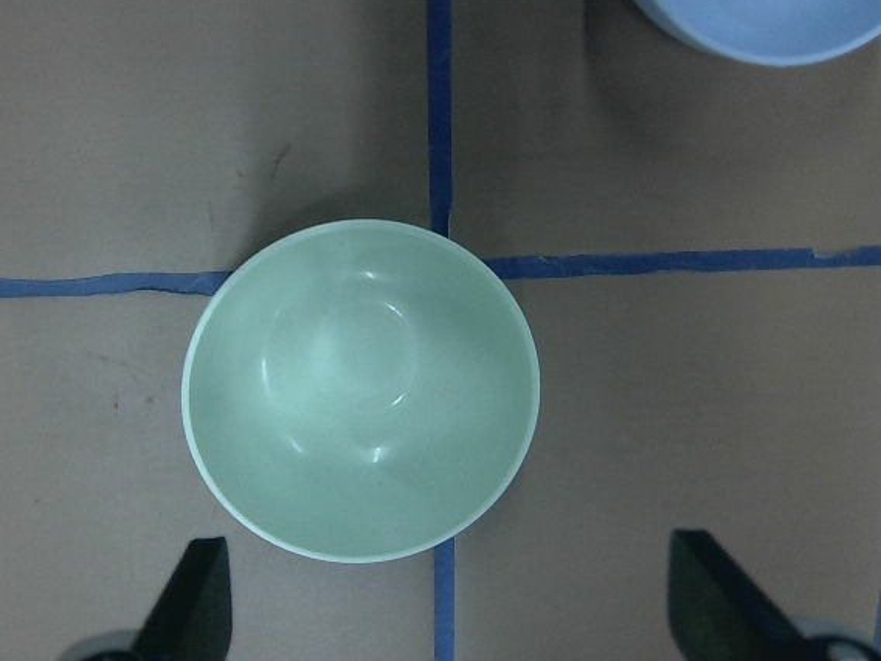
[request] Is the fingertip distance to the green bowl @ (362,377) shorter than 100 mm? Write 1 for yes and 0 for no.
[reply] 0
